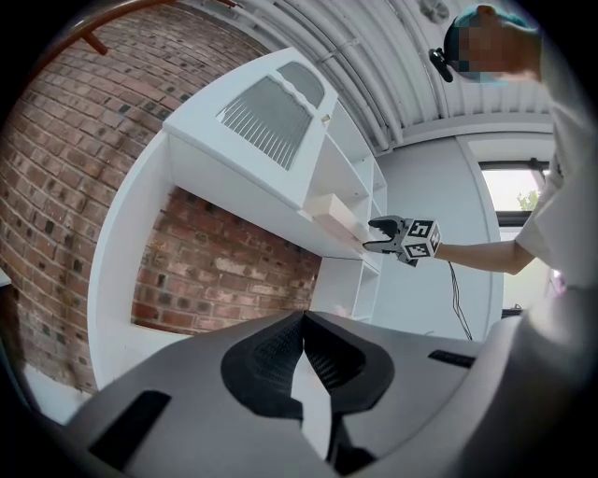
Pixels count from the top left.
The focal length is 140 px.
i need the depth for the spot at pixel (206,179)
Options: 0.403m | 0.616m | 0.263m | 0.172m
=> 0.263m
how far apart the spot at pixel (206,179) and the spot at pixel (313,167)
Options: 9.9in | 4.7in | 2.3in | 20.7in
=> 9.9in
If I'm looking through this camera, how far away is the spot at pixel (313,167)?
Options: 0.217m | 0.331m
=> 0.331m
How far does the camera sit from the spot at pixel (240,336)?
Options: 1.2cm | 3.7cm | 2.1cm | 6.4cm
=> 6.4cm
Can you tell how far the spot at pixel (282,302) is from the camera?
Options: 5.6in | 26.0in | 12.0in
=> 26.0in
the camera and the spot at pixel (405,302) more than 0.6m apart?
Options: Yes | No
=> Yes
